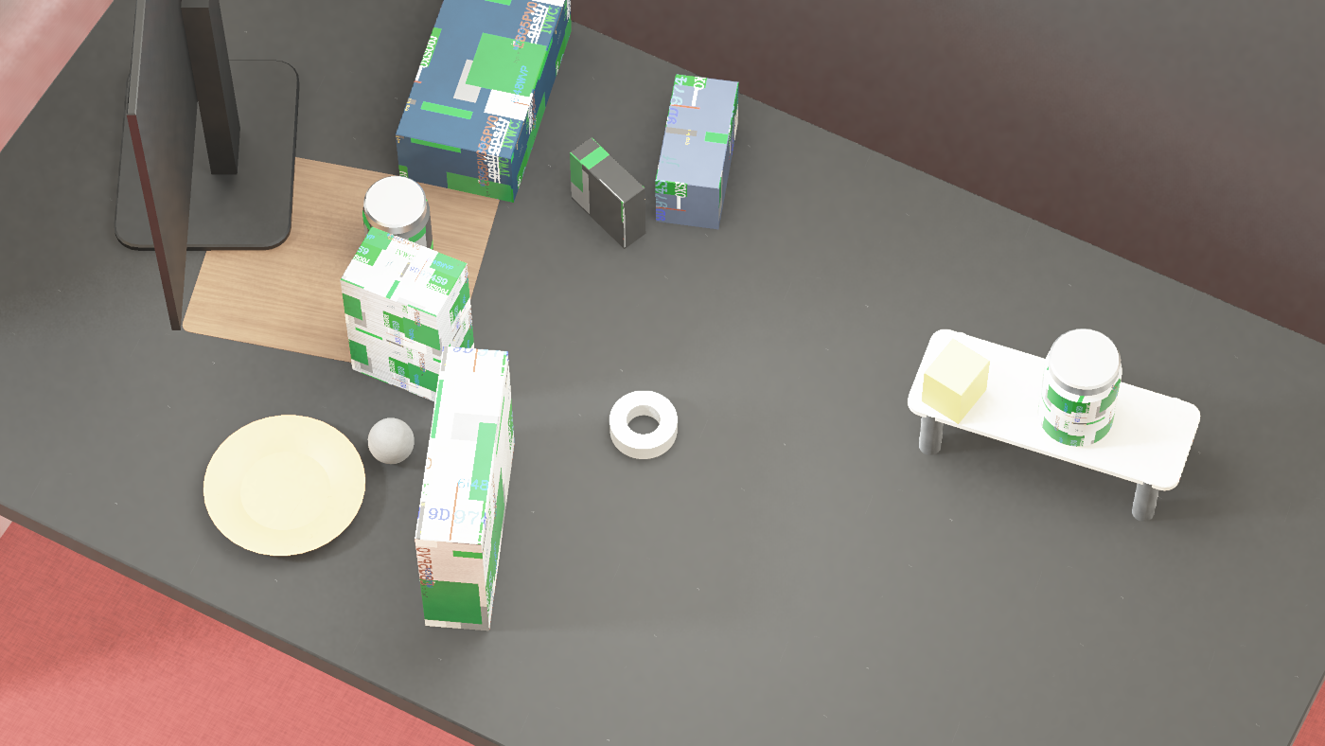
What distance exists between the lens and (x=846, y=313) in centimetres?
373.8

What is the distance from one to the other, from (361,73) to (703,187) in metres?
0.39

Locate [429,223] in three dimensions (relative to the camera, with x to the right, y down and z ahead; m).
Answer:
(-0.219, -0.140, 3.702)

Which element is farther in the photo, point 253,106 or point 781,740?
point 253,106

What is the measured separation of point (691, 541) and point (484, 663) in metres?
0.23

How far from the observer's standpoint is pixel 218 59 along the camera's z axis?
11.992 ft

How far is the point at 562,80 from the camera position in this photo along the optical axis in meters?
3.88

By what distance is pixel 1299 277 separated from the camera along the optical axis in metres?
3.96

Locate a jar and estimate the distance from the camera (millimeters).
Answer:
[1080,387], 3493 millimeters

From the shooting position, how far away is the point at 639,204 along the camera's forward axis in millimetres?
3733

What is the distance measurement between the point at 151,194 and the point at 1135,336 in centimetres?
95.4

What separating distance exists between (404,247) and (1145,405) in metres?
0.69

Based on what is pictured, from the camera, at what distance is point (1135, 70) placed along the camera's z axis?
3.82 metres

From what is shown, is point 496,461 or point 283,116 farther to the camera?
point 283,116

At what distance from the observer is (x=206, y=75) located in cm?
367.1

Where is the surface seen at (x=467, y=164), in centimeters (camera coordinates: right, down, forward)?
(-18.7, -20.0, 376.7)

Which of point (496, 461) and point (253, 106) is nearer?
point (496, 461)

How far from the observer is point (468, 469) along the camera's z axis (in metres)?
3.46
